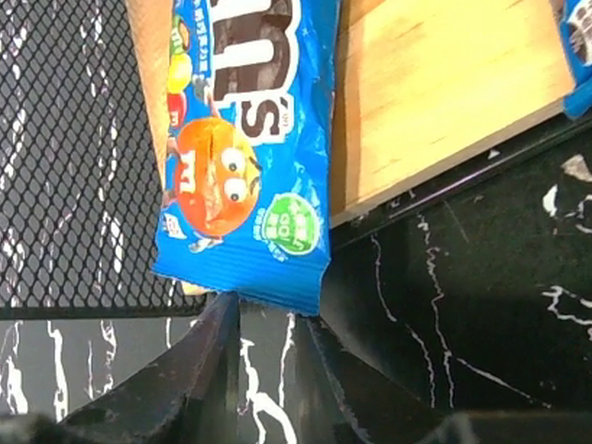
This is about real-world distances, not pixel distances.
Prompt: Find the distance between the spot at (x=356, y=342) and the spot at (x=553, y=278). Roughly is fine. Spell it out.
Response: five centimetres

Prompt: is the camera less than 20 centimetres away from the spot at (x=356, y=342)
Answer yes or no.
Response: yes

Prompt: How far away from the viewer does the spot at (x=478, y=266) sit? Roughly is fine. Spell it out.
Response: thirteen centimetres

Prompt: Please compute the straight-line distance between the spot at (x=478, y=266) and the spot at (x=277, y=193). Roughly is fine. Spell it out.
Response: five centimetres

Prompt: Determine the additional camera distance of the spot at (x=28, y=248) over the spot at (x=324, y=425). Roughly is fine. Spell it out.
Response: nineteen centimetres

